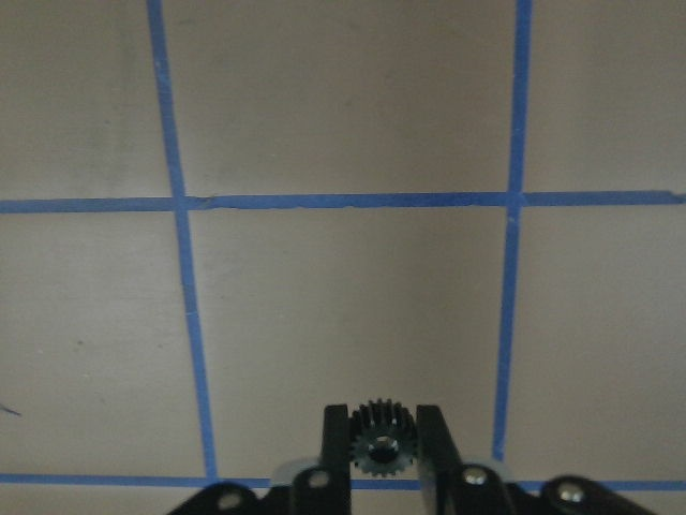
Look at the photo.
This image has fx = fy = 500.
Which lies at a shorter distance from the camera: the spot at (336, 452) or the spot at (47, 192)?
The spot at (336, 452).
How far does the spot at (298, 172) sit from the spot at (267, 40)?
Around 0.088 meters.
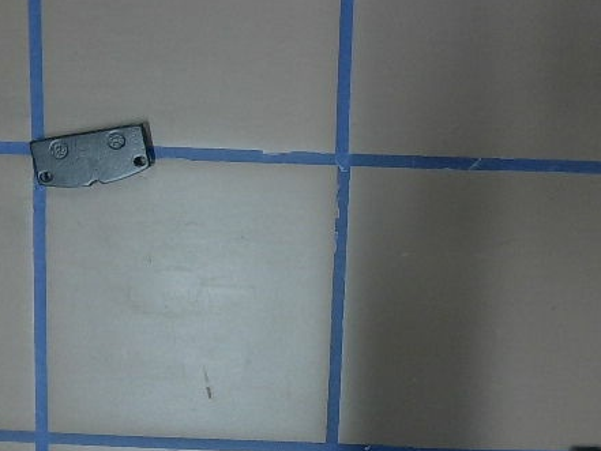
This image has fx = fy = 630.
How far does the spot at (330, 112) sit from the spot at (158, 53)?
Around 0.140 meters.
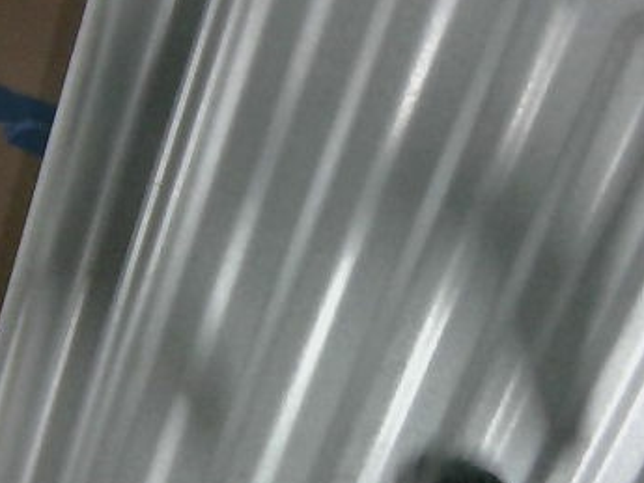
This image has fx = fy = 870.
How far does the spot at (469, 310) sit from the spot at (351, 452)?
Around 0.038 meters.
